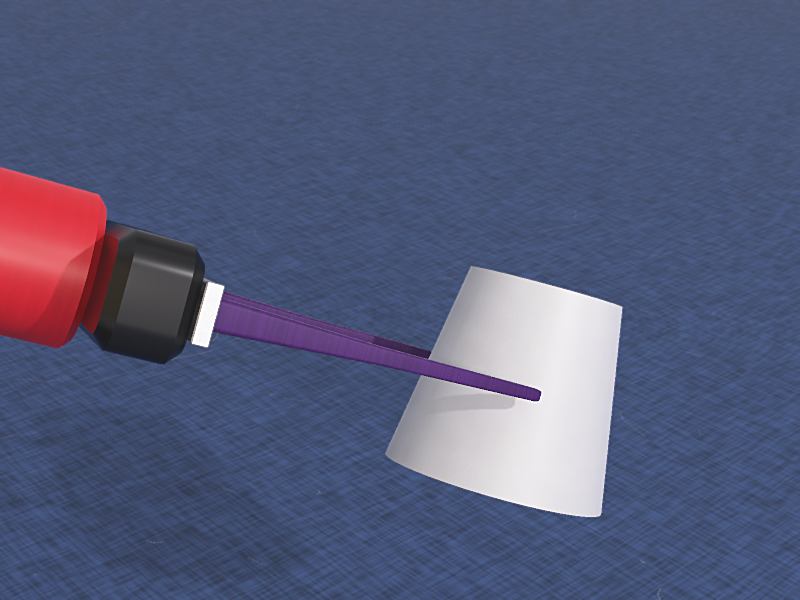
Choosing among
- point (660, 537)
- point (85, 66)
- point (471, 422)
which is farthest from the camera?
point (85, 66)

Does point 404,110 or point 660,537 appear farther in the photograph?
point 404,110

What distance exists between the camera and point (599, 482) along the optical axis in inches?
20.33

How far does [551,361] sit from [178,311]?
0.481 ft

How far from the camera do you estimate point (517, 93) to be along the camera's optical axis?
1.468 meters

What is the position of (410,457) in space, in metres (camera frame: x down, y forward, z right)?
(0.059, 0.510, 0.004)

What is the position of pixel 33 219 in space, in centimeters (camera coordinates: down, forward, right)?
(-2.6, 44.5, -11.9)

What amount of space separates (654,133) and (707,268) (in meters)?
0.335

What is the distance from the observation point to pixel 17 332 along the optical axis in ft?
1.499

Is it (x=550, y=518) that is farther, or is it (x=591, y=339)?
(x=550, y=518)

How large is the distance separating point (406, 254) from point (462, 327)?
545 millimetres

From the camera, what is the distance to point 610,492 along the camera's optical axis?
766mm

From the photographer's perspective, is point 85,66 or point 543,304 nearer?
point 543,304

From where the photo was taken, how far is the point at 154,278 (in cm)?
42.1

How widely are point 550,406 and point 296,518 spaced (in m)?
0.267

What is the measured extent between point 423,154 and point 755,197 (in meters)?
0.302

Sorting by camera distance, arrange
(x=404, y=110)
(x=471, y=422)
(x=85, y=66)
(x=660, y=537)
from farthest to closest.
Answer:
(x=85, y=66)
(x=404, y=110)
(x=660, y=537)
(x=471, y=422)

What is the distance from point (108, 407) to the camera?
0.826m

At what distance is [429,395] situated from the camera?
51.5 centimetres

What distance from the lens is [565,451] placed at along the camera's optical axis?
500 millimetres

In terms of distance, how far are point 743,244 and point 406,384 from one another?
376 mm

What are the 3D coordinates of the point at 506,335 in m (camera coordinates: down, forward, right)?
(0.013, 0.503, 0.039)

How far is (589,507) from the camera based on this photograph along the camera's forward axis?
51.0 centimetres
